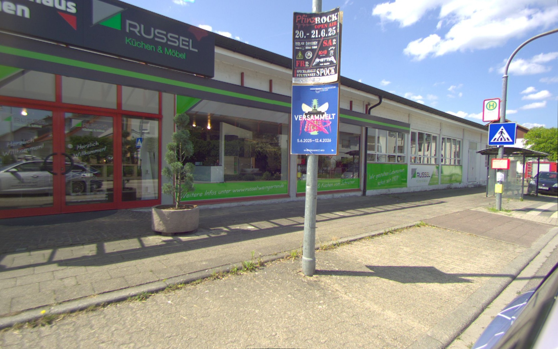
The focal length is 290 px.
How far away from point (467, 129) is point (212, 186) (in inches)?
852

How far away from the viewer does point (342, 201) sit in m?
10.6

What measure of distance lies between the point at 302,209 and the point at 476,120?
19.0m

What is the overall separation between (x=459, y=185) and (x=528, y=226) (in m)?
15.2

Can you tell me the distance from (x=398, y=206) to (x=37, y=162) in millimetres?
13071

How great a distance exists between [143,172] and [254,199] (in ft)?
11.2

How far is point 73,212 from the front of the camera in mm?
6178

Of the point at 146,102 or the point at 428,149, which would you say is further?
the point at 428,149

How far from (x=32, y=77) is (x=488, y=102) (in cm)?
1337

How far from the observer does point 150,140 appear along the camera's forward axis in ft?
25.5

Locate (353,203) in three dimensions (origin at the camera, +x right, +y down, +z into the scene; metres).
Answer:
(2.77, 1.08, 10.17)

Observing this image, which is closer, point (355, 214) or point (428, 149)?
point (355, 214)

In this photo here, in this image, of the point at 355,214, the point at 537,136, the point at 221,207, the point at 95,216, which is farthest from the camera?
the point at 537,136

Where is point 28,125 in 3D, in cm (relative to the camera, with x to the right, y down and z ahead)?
(-482, -86, 564)

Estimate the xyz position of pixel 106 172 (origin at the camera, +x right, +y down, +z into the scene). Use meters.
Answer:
(-5.97, 0.04, 10.20)

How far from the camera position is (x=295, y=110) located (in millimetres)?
3771

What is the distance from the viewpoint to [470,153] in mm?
22638

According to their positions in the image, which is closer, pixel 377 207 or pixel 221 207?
pixel 221 207

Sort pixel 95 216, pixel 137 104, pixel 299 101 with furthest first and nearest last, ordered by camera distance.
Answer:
pixel 137 104
pixel 95 216
pixel 299 101

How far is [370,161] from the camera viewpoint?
44.4ft

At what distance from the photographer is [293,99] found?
3770mm

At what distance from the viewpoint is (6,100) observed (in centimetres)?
545

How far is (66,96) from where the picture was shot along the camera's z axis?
19.9ft
